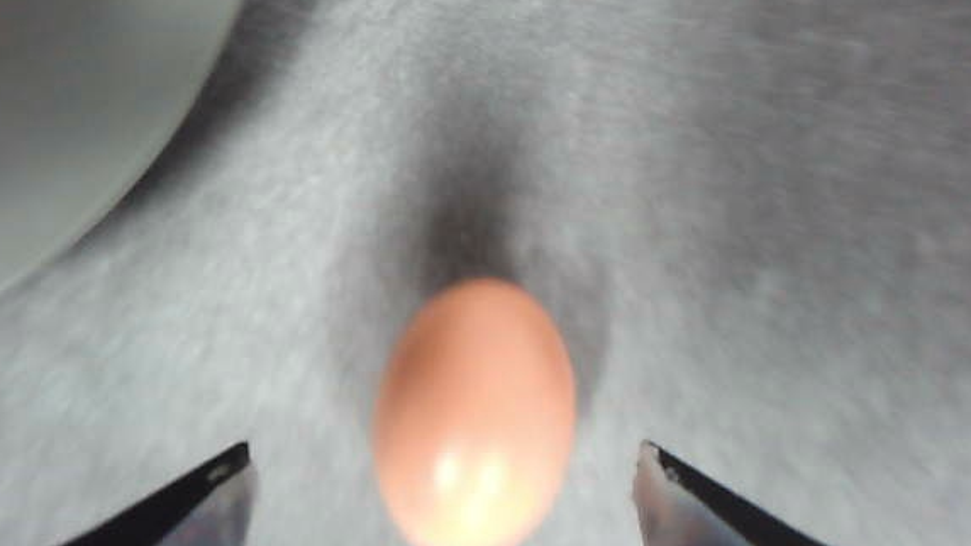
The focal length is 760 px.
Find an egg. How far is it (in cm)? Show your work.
Position in the image: (478, 419)
Edge pixels: (373, 415), (576, 430)
Size in pixels = sqrt((576 - 373)**2 + (430 - 415)**2) = 204 px
Actual size ~ 4.3 cm
Distance from the camera = focal length * actual size / size in pixels = 760 * 4.3 / 204 = 16.0 cm
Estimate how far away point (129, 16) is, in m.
0.15
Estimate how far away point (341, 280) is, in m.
0.19
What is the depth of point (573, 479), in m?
0.19
